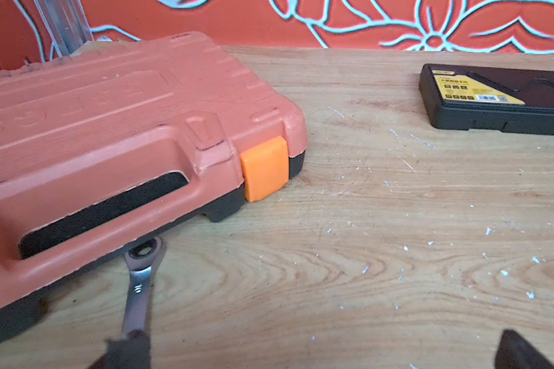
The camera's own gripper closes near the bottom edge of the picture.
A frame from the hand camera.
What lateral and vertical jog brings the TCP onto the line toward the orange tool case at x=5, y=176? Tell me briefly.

You'd go 0.166 meters left and 0.001 meters up.

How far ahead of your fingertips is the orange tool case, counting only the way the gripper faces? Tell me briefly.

0.088 meters from the fingertips.

